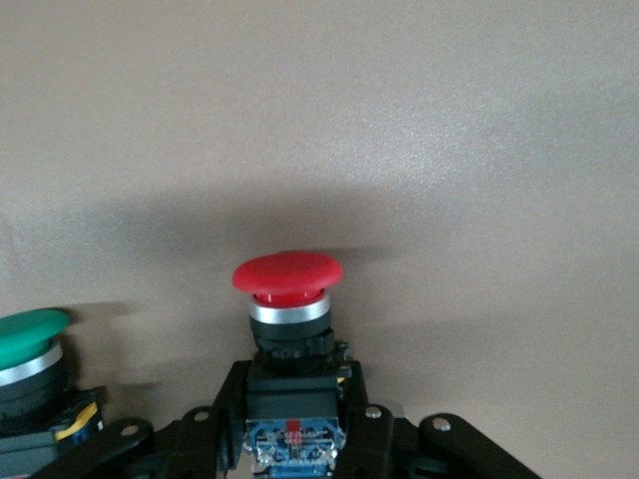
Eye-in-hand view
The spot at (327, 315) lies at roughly 14.4 centimetres from the camera.
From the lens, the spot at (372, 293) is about 16.1 centimetres away.
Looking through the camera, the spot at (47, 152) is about 15.8 centimetres away.
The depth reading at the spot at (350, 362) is 15.6 centimetres.
